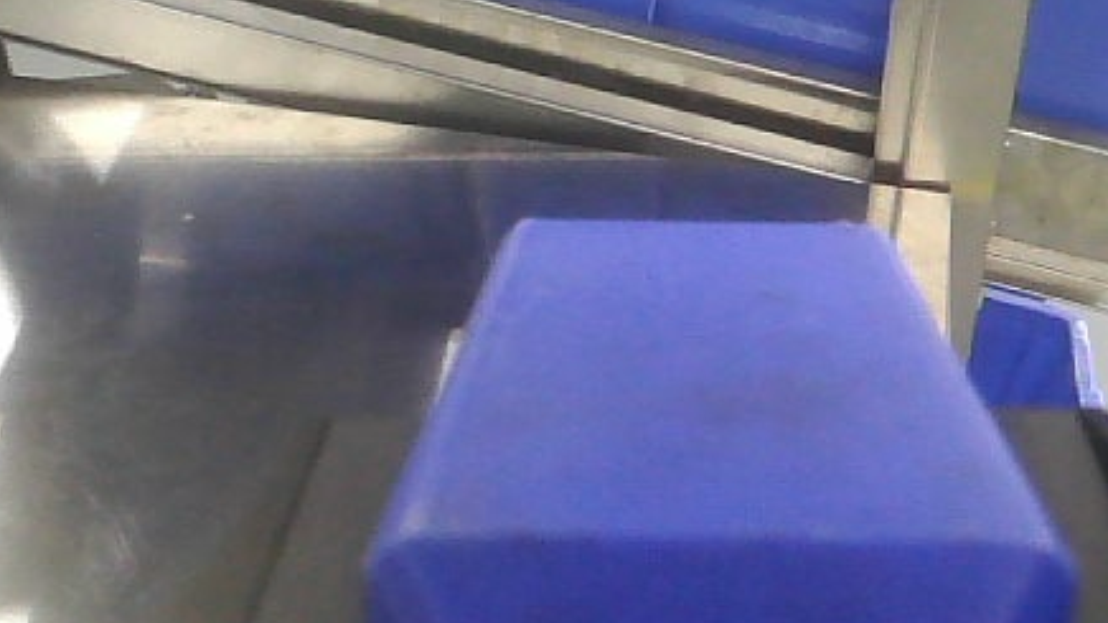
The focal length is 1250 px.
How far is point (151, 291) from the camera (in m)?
0.54
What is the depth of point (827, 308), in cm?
10.1
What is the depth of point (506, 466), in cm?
8.1
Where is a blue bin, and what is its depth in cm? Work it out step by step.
Position in the image: (717, 547)
Endpoints: (387, 516), (1043, 516)
Span in the image = 1043 - 387 = 656 px
True span ≈ 3.9 cm
Distance from the camera = focal length · true span / span in the image = 1250 · 3.9 / 656 = 7.4 cm
